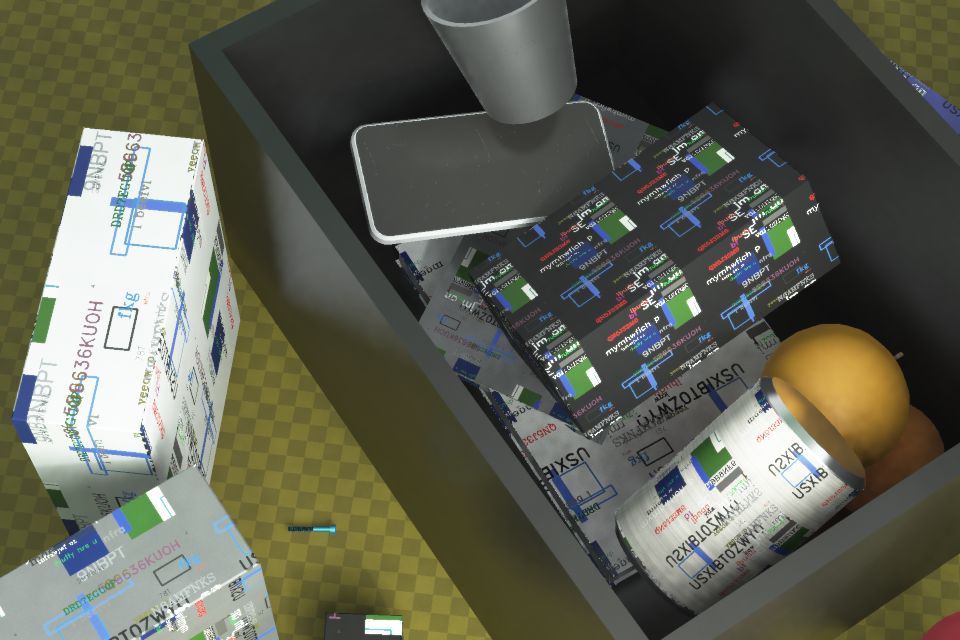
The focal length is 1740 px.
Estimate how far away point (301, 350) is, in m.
1.039
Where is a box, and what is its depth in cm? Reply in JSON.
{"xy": [129, 327], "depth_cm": 83.8}
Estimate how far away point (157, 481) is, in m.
0.865
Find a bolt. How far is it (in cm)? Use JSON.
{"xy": [315, 529], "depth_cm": 100.0}
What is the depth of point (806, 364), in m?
0.903
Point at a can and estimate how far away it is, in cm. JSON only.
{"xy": [738, 497], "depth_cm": 83.7}
